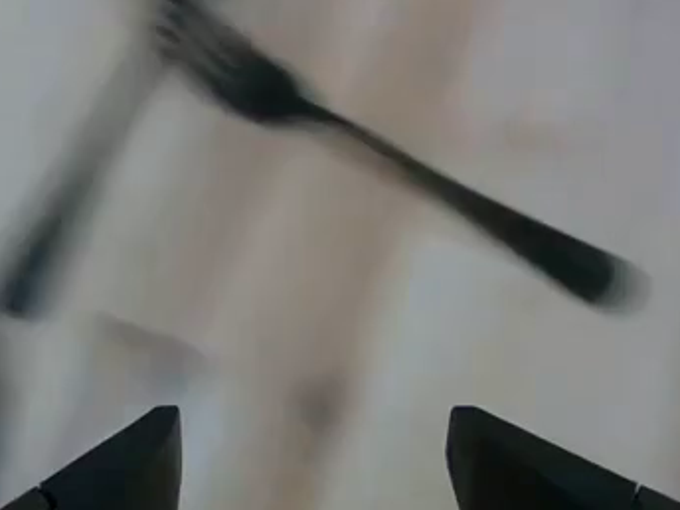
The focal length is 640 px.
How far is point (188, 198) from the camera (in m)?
0.205
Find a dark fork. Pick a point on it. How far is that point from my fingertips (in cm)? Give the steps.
Where the fingertips would meet: at (317, 436), depth ≈ 11.0 cm
Dark fork: at (248, 82), depth ≈ 21.6 cm
Forward = object depth - fingertip depth = 21.6 - 11.0 = 10.6 cm
Right of the fingertips ≈ -1.3 cm
Down from the fingertips ≈ -10.1 cm
Total distance = √(forward² + right² + down²) = √(10.6² + (-1.3)² + (-10.1)²) = 14.7 cm
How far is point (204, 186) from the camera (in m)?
0.206
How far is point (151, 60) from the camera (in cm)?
21.9
